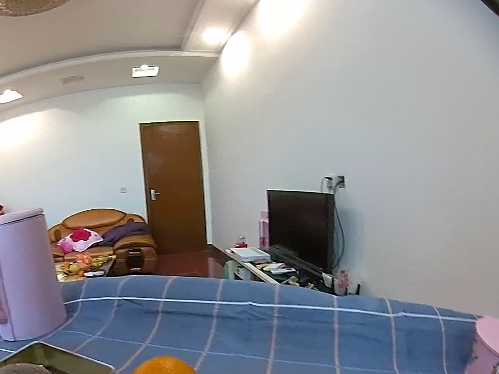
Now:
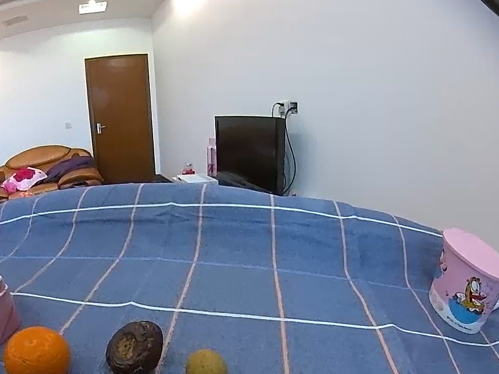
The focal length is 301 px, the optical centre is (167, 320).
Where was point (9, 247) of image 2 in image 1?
[95, 326]
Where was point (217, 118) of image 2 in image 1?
[269, 192]
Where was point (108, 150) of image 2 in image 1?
[162, 218]
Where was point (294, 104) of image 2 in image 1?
[342, 178]
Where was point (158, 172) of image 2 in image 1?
[209, 242]
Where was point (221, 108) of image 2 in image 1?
[272, 181]
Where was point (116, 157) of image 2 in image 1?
[170, 225]
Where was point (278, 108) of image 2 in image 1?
[326, 182]
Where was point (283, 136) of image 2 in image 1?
[332, 212]
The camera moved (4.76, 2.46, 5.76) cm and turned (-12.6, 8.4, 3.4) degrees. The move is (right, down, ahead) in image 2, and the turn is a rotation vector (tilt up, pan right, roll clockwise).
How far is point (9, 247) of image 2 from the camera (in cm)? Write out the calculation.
Same point in image 1: (95, 326)
Lens distortion: too large to triangulate
Estimated depth ≈ 40.9 cm
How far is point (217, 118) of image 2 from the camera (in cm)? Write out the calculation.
Same point in image 1: (269, 192)
Lens distortion: too large to triangulate
Estimated depth ≈ 170.6 cm
